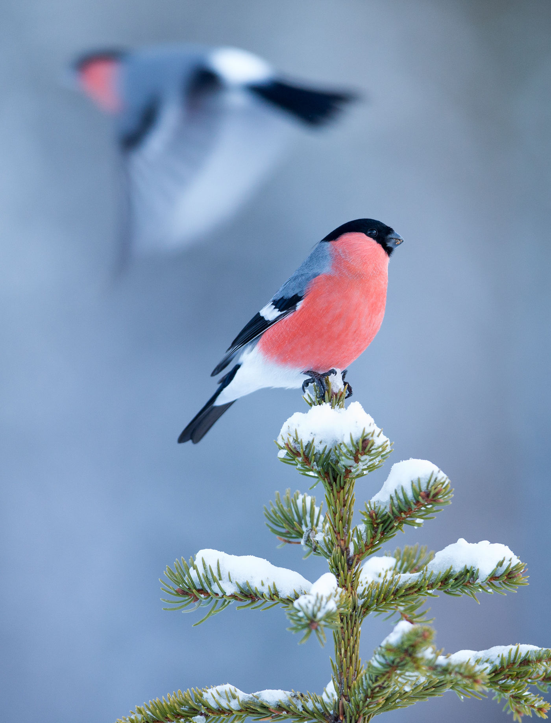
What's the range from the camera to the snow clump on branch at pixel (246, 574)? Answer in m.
0.397 m or so.

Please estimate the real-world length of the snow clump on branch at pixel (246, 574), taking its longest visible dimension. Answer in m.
It comes to about 0.060 m.

